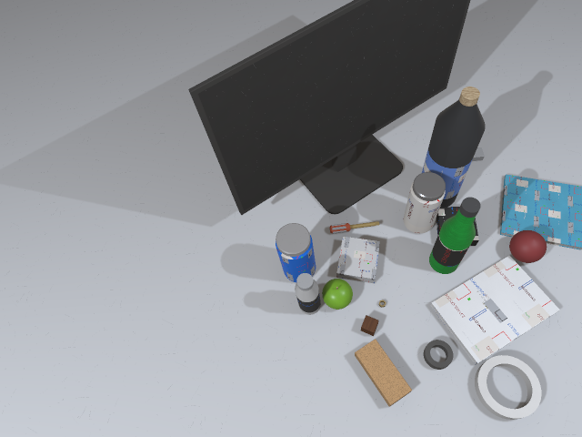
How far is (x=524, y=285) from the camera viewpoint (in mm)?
866

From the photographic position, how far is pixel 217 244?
3.289 feet

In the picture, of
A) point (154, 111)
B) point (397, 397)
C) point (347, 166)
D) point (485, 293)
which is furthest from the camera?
point (154, 111)

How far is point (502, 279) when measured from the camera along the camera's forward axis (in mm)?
876

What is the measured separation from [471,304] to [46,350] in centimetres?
87.8

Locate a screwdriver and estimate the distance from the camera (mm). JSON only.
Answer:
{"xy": [349, 227], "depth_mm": 969}

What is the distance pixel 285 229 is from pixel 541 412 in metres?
0.56

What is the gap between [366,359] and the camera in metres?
0.82

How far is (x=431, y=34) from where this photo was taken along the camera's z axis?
84.8 cm

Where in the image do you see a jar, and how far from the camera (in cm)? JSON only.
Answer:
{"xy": [296, 250], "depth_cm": 81.0}

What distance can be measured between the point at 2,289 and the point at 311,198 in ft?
2.44

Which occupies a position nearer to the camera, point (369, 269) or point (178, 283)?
point (369, 269)

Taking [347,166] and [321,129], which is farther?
[347,166]

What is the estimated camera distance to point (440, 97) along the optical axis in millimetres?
1145

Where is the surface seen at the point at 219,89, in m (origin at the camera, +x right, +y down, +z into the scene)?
(-0.106, -0.190, 0.647)

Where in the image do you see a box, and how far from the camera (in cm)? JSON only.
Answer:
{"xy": [358, 259], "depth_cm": 91.9}

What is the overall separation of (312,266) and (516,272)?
411mm

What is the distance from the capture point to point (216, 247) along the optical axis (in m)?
1.00

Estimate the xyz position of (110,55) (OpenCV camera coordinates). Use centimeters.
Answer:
(-56.5, -50.8, 136.9)

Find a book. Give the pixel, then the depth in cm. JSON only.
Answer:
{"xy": [493, 309], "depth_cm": 85.0}

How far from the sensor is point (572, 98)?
1098 millimetres
